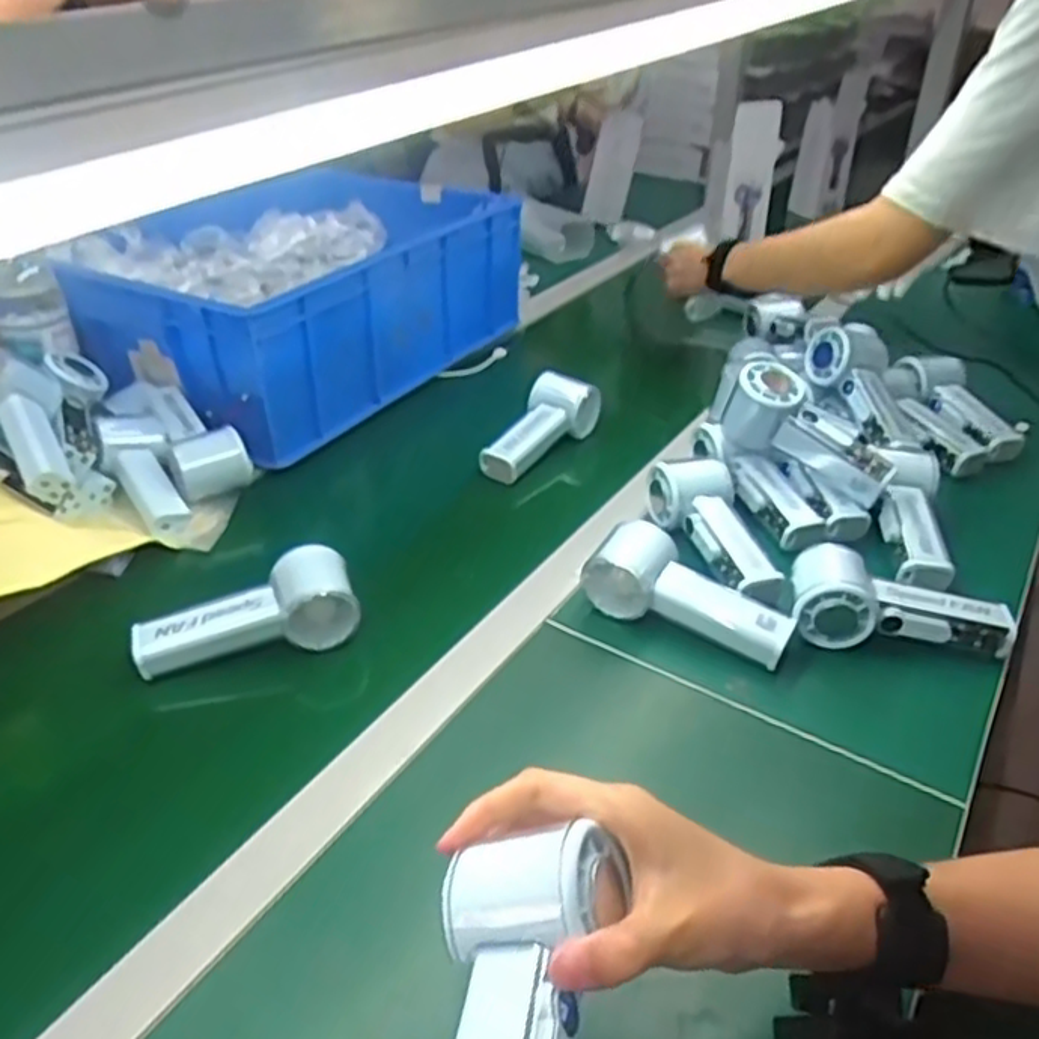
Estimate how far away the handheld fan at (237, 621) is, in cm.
61.1
